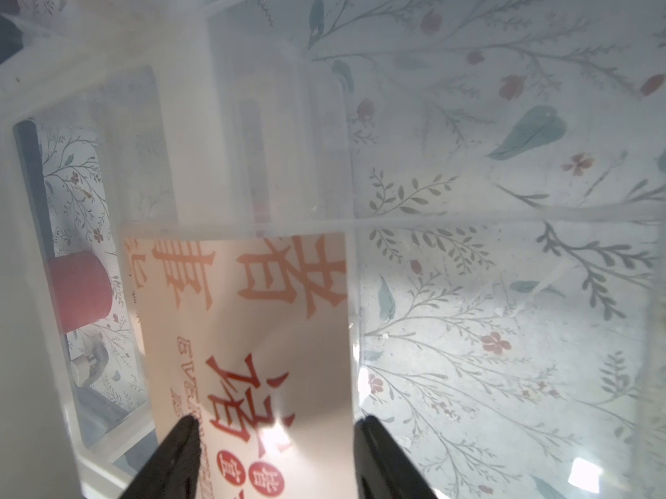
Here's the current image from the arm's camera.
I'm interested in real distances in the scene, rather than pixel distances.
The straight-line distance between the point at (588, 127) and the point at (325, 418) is 18.3 cm.
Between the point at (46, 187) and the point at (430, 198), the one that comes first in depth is the point at (430, 198).
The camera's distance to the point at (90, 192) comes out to 33.4 cm.
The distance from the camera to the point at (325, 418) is 9.4 cm.
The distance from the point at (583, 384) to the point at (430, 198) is 12.8 cm.
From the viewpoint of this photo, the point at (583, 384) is 20.0 cm away.
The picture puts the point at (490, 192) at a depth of 19.8 cm.
